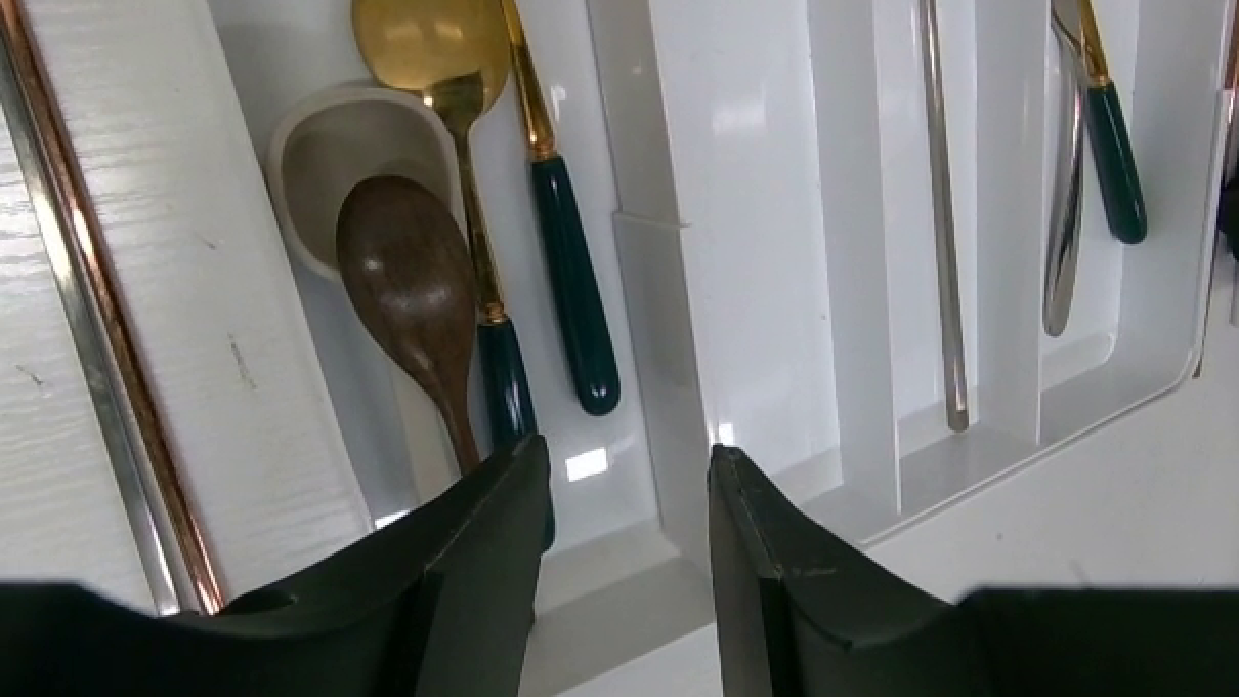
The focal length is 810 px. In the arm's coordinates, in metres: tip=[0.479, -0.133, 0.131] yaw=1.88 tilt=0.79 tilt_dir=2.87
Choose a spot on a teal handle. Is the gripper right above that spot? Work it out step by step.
Teal handle: at (513, 417)
Going straight down, the gripper lands at: (470, 349)
Offset right in the image ≈ 0.012 m
Offset up in the image ≈ -0.022 m
Image right, in the arm's axes = (cos(yaw), sin(yaw)) = (cos(1.88), sin(1.88)) = (-0.304, 0.953)
Image up, in the arm's axes = (-sin(yaw), cos(yaw)) = (-0.953, -0.304)
Move = offset right · image right + offset up · image up = 0.012 · (-0.304, 0.953) + (-0.022) · (-0.953, -0.304) = (0.017, 0.018) m
Goal = tip + move = (0.479, -0.133) + (0.017, 0.018) = (0.496, -0.115) m
Length of the move = √(0.017² + 0.018²) = 0.025 m
Lined up (within 0.02 m)? 0.025 ≥ 0.02, so no
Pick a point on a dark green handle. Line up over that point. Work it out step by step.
Dark green handle: at (580, 310)
Going straight down, the gripper lands at: (470, 349)
Offset right in the image ≈ 0.035 m
Offset up in the image ≈ 0.009 m
Image right, in the arm's axes = (cos(yaw), sin(yaw)) = (cos(1.88), sin(1.88)) = (-0.304, 0.953)
Image up, in the arm's axes = (-sin(yaw), cos(yaw)) = (-0.953, -0.304)
Move = offset right · image right + offset up · image up = 0.035 · (-0.304, 0.953) + 0.009 · (-0.953, -0.304) = (-0.019, 0.031) m
Goal = tip + move = (0.479, -0.133) + (-0.019, 0.031) = (0.460, -0.102) m
Length of the move = √((-0.019)² + 0.031²) = 0.036 m
Lined up to begin with (within 0.02 m)? 0.036 ≥ 0.02, so no
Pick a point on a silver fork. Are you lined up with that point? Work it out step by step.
Silver fork: at (1067, 201)
Going straight down, the gripper lands at: (470, 349)
Offset right in the image ≈ 0.266 m
Offset up in the image ≈ 0.039 m
Image right, in the arm's axes = (cos(yaw), sin(yaw)) = (cos(1.88), sin(1.88)) = (-0.304, 0.953)
Image up, in the arm's axes = (-sin(yaw), cos(yaw)) = (-0.953, -0.304)
Move = offset right · image right + offset up · image up = 0.266 · (-0.304, 0.953) + 0.039 · (-0.953, -0.304) = (-0.118, 0.242) m
Goal = tip + move = (0.479, -0.133) + (-0.118, 0.242) = (0.361, 0.109) m
Length of the move = √((-0.118)² + 0.242²) = 0.269 m
Lined up (within 0.02 m)? 0.269 ≥ 0.02, so no
